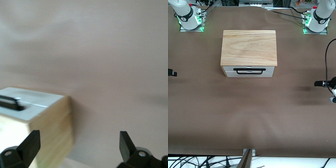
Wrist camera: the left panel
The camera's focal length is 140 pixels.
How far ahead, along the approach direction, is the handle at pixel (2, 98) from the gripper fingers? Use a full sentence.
Measured along the approach axis, the fingertips are short of the handle at pixel (2, 98) by 30.7 cm.
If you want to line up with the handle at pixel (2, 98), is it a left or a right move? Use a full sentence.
To reach the handle at pixel (2, 98), the hand has to go left.
